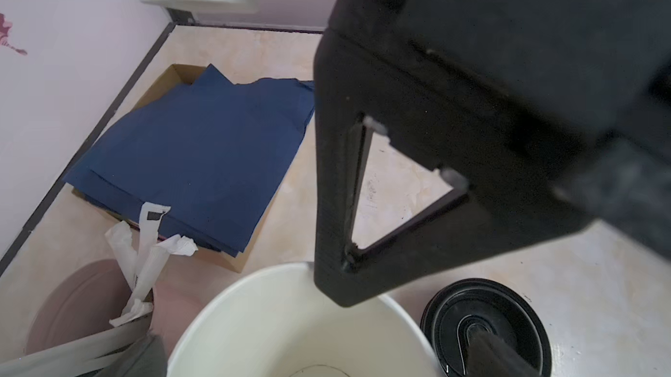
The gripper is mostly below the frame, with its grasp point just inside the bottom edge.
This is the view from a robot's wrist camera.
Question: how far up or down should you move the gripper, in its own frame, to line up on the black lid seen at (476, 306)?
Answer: down: 0.133 metres

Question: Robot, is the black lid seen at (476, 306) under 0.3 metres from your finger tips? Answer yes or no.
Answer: yes

